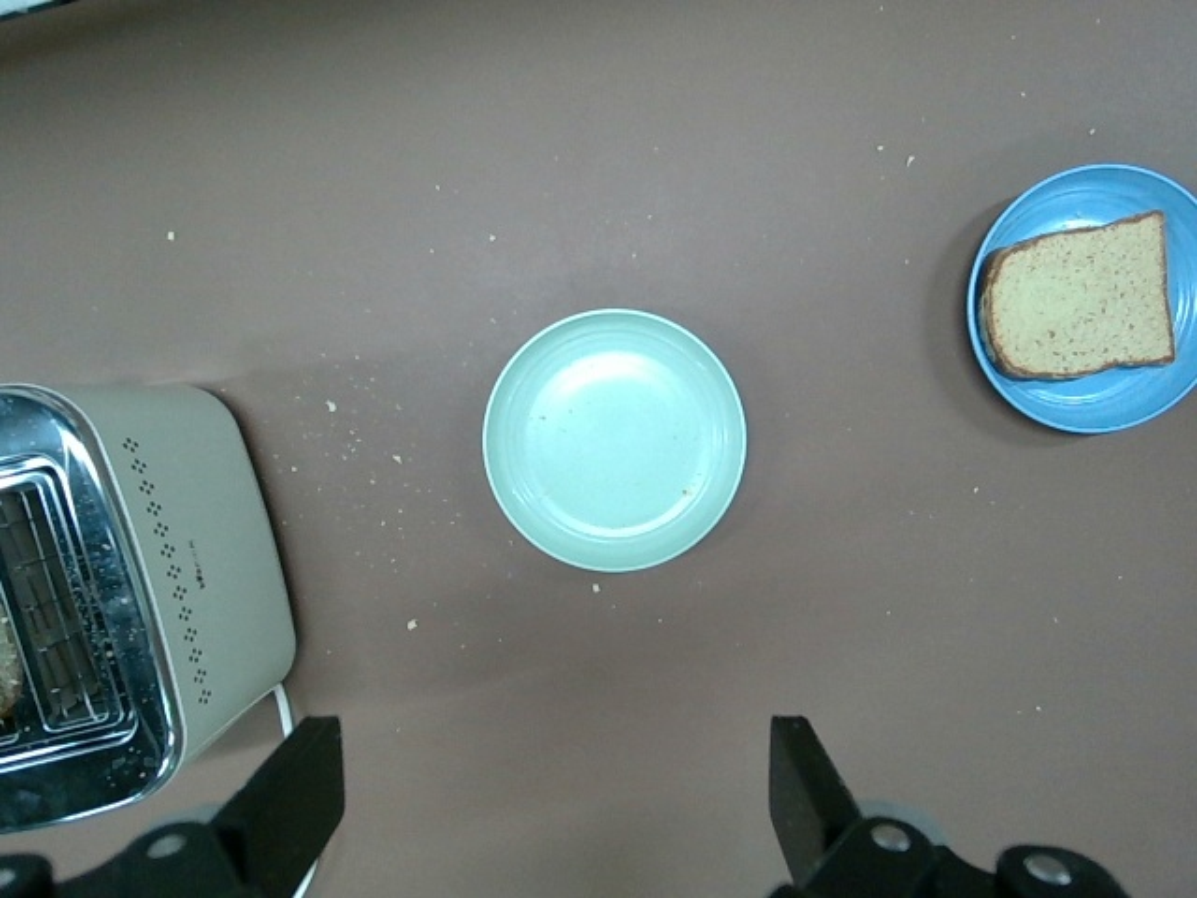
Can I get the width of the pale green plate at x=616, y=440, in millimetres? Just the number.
200
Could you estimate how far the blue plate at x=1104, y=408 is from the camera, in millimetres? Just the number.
553
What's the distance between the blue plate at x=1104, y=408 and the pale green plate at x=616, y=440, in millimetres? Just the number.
377
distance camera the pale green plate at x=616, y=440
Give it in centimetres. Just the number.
55.9
